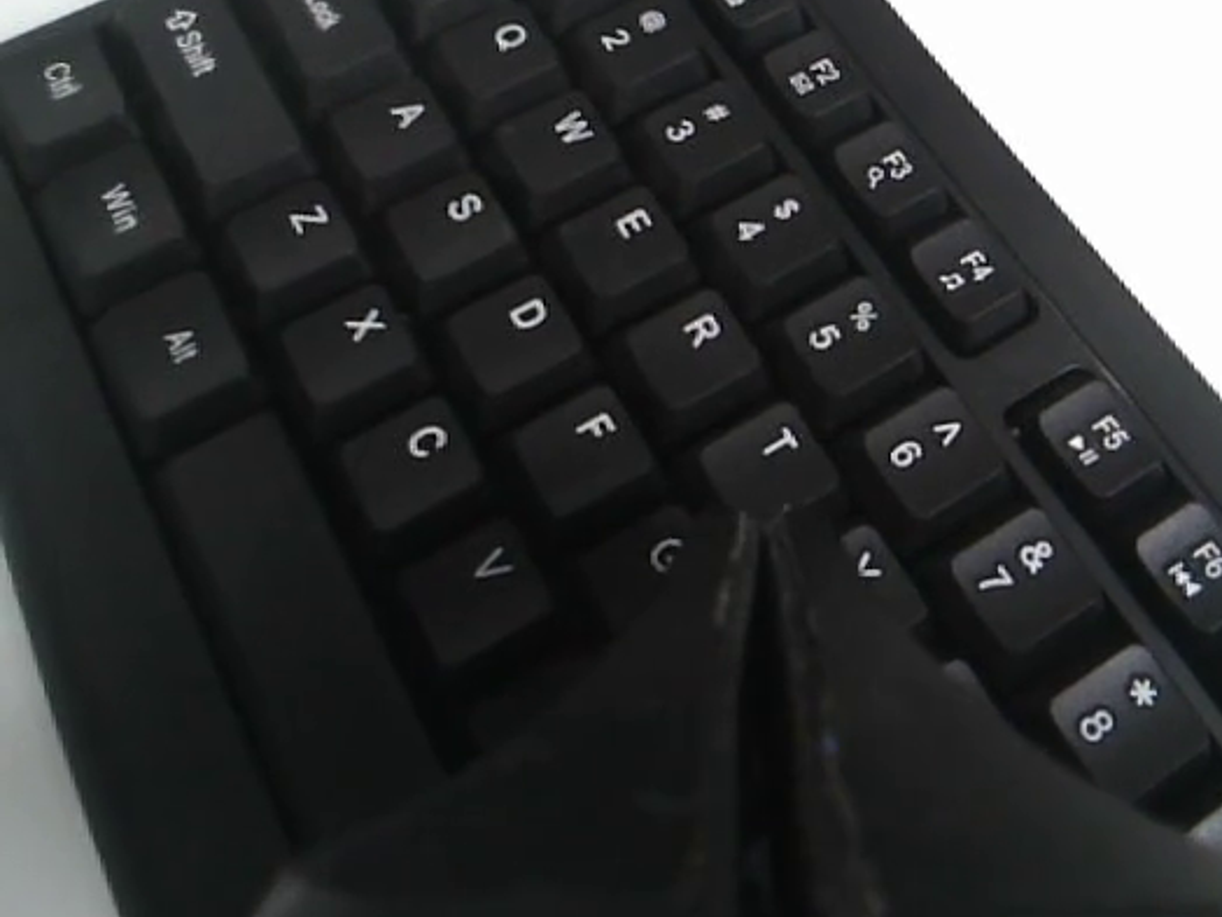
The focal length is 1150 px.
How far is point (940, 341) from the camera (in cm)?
15.6
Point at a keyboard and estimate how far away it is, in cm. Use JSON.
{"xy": [521, 213], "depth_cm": 16.2}
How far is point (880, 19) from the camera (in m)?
0.177
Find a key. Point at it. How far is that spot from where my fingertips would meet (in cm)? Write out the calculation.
Where the fingertips would meet: at (759, 653), depth ≈ 12.0 cm
Key: at (117, 236), depth ≈ 15.8 cm
Ahead = object depth - fingertip depth = 15.8 - 12.0 = 3.8 cm
Right of the fingertips ≈ -8.7 cm
Down from the fingertips ≈ -4.7 cm
Total distance = √(ahead² + right² + down²) = √(3.8² + (-8.7)² + (-4.7)²) = 10.6 cm
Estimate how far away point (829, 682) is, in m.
0.080
